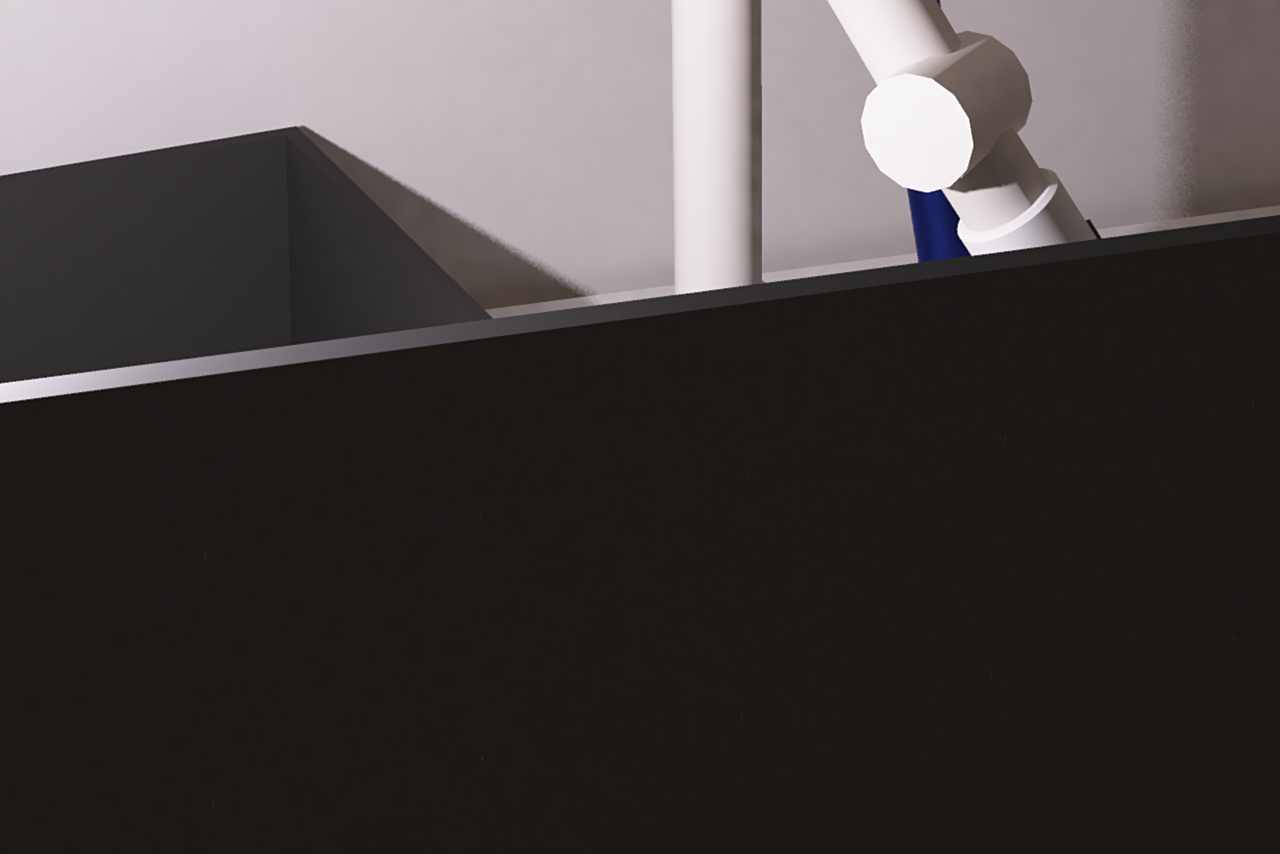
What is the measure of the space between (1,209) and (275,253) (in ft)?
0.711

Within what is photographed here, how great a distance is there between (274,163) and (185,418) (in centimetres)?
108.8

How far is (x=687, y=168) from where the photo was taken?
2856mm

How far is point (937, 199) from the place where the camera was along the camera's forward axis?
9.854 feet

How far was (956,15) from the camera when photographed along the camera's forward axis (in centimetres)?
344.5

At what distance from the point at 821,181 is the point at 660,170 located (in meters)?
0.133

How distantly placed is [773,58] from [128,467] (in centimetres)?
129.7

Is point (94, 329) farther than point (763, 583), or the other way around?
point (94, 329)

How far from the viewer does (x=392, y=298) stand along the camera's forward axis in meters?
3.121

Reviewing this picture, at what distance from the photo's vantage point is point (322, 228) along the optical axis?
126.98 inches

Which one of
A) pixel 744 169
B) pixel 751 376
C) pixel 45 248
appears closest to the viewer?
pixel 751 376

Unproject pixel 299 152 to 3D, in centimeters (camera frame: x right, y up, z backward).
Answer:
(-24.4, 19.7, -324.0)

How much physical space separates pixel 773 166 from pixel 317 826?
48.35 inches

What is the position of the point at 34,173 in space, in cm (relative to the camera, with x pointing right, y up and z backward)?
(-42.7, 17.9, -319.3)

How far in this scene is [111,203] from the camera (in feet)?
10.569

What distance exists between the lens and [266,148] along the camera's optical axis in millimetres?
3258

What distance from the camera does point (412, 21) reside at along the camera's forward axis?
3.299m

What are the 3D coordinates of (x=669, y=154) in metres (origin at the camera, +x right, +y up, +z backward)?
(0.022, 0.206, -3.416)

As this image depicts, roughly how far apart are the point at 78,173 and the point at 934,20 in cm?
78.7

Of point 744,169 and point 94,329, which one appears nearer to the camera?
point 744,169

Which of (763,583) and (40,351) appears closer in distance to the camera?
(763,583)

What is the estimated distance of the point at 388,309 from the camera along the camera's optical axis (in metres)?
3.132

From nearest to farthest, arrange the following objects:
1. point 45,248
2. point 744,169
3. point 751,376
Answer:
1. point 751,376
2. point 744,169
3. point 45,248
